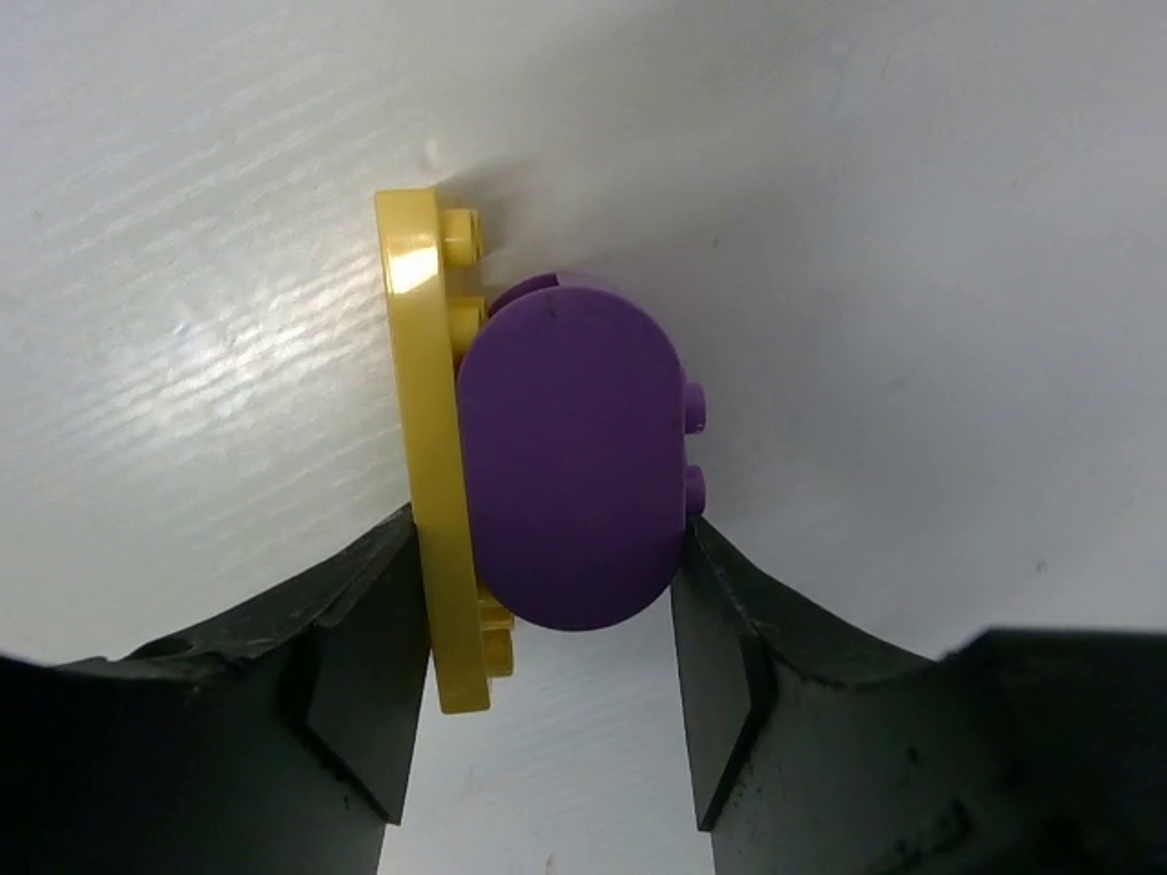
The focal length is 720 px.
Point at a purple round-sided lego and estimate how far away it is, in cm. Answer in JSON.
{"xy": [577, 400], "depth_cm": 11.9}
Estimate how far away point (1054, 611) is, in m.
0.175
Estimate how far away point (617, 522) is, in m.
0.124
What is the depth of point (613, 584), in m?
0.128
